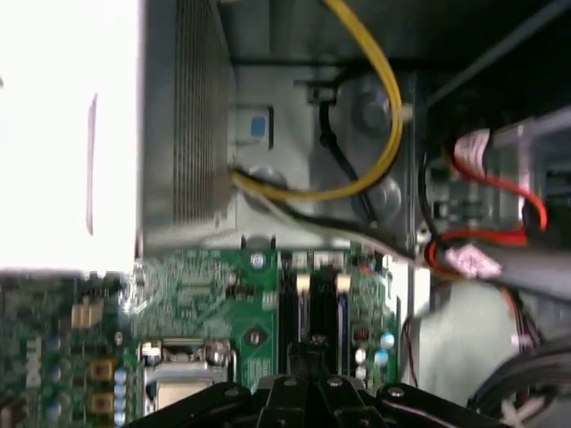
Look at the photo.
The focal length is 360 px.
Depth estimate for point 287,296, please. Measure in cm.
20
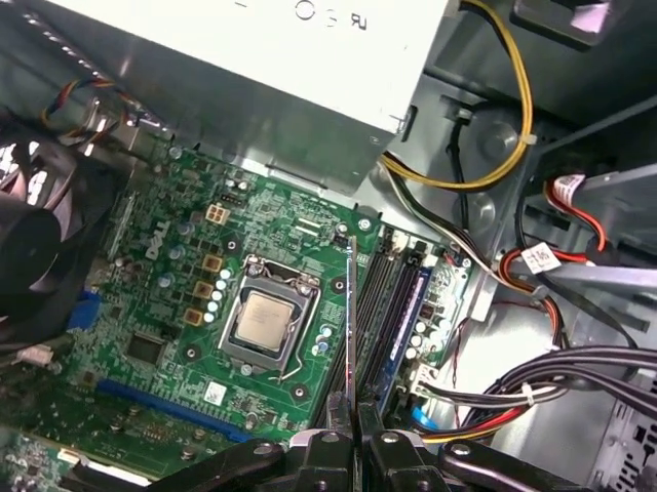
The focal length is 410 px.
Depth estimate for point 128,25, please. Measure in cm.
12
